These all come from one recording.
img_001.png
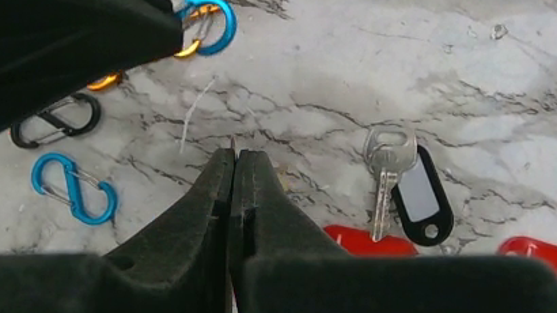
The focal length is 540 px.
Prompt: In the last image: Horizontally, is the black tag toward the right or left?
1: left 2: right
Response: 2

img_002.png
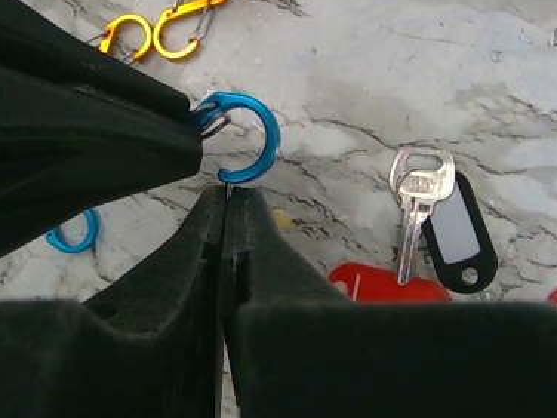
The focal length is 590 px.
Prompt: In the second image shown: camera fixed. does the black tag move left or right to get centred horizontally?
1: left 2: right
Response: 1

